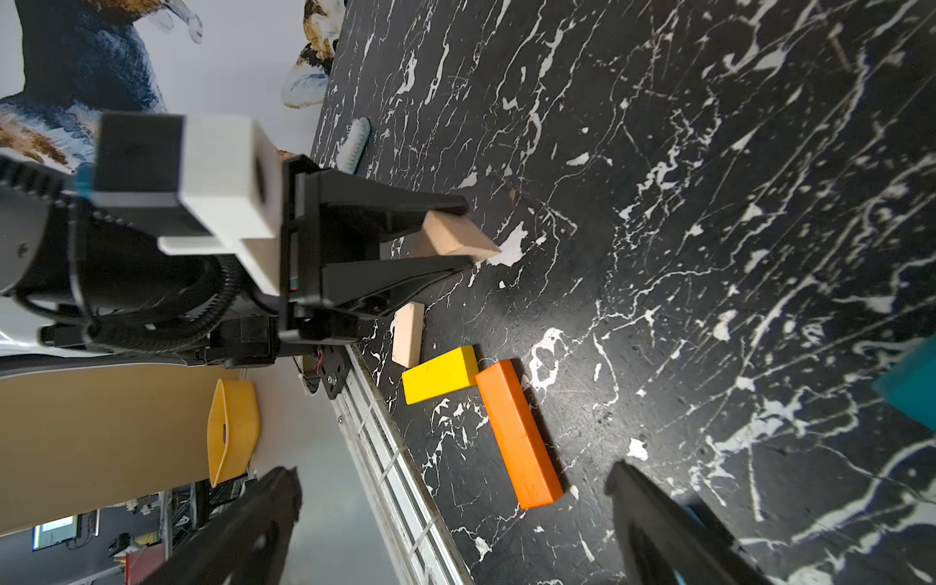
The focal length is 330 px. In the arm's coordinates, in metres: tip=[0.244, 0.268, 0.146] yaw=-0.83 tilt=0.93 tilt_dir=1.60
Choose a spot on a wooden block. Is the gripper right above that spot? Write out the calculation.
Wooden block: at (531, 470)
Going straight down, the gripper lands at: (624, 407)
Gap right in the picture ≈ -0.055 m
Gap up in the picture ≈ -0.045 m
Picture right, in the arm's axes = (cos(yaw), sin(yaw)) = (cos(-0.83), sin(-0.83)) = (0.675, -0.738)
Picture up, in the arm's axes = (-sin(yaw), cos(yaw)) = (0.738, 0.675)
Move = gap right × picture right + gap up × picture up = -0.055 × (0.675, -0.738) + (-0.045) × (0.738, 0.675) = (-0.070, 0.010) m
Target = tip + move = (0.244, 0.268) + (-0.070, 0.010) = (0.174, 0.278) m
Length of the move = √((-0.070)² + 0.010²) = 0.071 m
Lined up (within 0.02 m)? 0.071 ≥ 0.02, so no
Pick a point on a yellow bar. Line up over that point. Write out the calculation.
Yellow bar: at (446, 374)
Going straight down, the gripper lands at: (624, 407)
Gap right in the picture ≈ -0.138 m
Gap up in the picture ≈ 0.005 m
Picture right, in the arm's axes = (cos(yaw), sin(yaw)) = (cos(-0.83), sin(-0.83)) = (0.675, -0.738)
Picture up, in the arm's axes = (-sin(yaw), cos(yaw)) = (0.738, 0.675)
Move = gap right × picture right + gap up × picture up = -0.138 × (0.675, -0.738) + 0.005 × (0.738, 0.675) = (-0.089, 0.105) m
Target = tip + move = (0.244, 0.268) + (-0.089, 0.105) = (0.155, 0.373) m
Length of the move = √((-0.089)² + 0.105²) = 0.138 m
Lined up already (within 0.02 m)? 0.138 ≥ 0.02, so no
